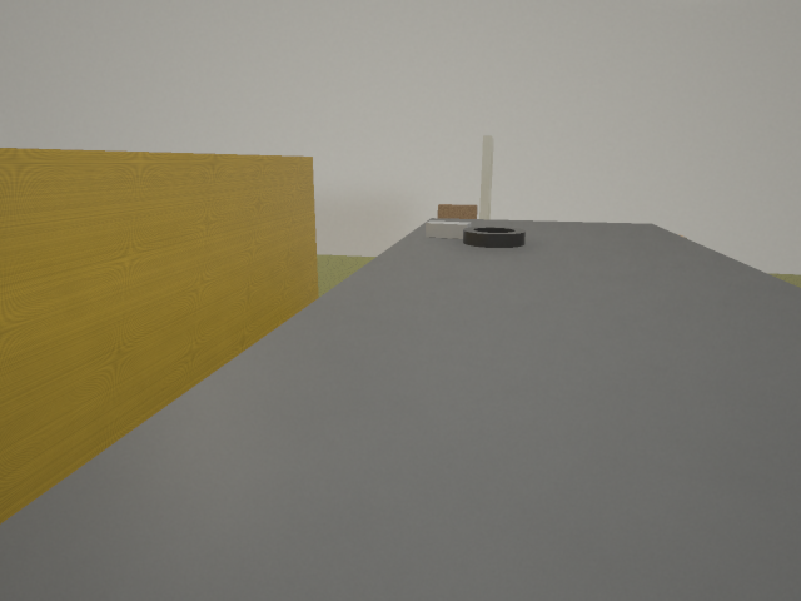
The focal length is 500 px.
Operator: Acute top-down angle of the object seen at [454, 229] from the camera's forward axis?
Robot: Around 70 deg
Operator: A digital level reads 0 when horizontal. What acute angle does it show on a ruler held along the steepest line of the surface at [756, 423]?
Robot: Around 0 deg
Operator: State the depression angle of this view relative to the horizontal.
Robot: Around 16 deg
